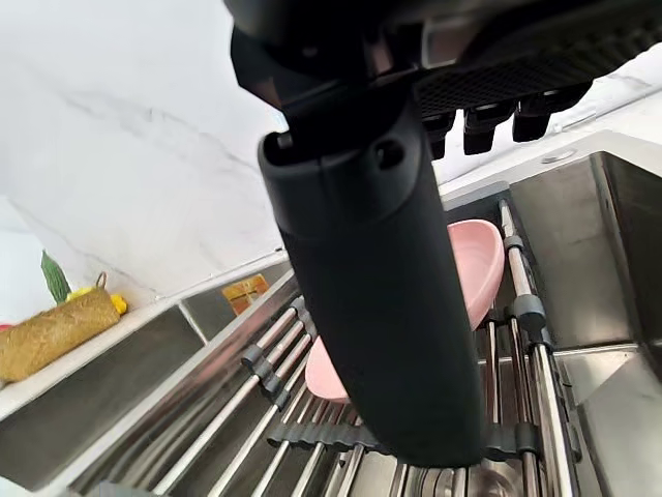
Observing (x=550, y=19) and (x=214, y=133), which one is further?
(x=214, y=133)

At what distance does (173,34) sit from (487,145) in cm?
49.3

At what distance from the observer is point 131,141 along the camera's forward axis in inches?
20.56

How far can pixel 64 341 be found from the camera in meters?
0.526

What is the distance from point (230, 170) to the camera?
51.4cm

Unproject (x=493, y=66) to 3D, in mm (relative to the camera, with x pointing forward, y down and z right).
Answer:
(56, -33, 28)

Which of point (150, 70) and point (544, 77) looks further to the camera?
point (150, 70)

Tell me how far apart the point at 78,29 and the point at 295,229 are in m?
0.665

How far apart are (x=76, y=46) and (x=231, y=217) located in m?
0.351

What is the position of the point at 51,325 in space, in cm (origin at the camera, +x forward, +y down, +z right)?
(52.2, 12.3, -48.1)

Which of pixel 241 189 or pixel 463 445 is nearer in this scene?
pixel 463 445

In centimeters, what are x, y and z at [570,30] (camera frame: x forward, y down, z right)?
(5.0, -3.6, 3.8)

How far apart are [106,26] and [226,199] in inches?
11.91

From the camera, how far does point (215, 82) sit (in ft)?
1.533

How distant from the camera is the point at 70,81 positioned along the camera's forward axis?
502 mm

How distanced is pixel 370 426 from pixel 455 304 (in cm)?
3.1

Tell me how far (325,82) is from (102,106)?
2.080 ft

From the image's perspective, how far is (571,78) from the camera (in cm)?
6.3

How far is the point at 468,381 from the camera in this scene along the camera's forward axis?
0.061 metres

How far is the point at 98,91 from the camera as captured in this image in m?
0.500

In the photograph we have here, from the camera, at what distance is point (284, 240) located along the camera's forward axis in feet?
0.178
